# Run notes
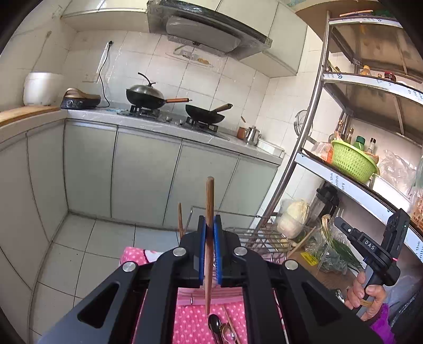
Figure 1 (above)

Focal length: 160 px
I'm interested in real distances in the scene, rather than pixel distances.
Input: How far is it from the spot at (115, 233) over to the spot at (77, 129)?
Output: 73.9 cm or so.
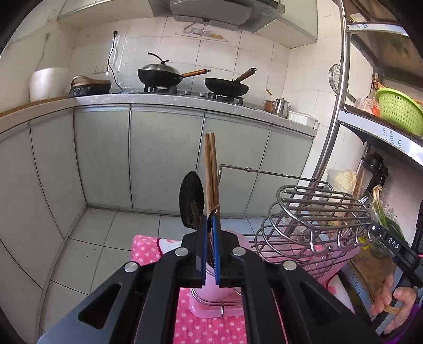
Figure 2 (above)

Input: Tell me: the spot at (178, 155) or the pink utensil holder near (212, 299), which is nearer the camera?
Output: It's the pink utensil holder near (212, 299).
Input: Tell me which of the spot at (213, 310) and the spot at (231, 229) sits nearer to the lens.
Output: The spot at (213, 310) is closer.
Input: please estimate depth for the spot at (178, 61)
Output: Close to 105.5 cm.
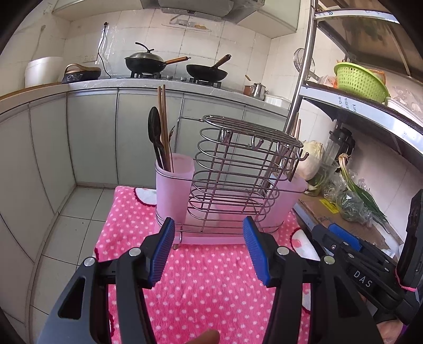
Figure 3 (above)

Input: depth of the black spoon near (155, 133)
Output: Maybe 20.5 cm.
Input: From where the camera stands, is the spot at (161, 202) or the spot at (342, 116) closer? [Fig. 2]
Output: The spot at (342, 116).
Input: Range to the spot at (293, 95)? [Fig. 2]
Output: 114.3 cm from the camera.
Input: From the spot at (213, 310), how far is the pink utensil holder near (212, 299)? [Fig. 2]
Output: Somewhere around 3.6 cm.
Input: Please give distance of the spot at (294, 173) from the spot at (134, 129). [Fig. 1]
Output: Around 108.6 cm, point to point.
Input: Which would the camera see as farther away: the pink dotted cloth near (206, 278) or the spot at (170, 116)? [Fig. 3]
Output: The spot at (170, 116).
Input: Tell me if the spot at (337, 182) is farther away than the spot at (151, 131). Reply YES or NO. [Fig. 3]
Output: YES.
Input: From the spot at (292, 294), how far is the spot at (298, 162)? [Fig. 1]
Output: Somewhere around 64.6 cm.
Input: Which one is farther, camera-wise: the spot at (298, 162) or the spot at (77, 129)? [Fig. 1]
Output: the spot at (77, 129)
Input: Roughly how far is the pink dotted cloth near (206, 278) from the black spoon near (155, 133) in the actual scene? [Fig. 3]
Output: About 25.4 cm apart.
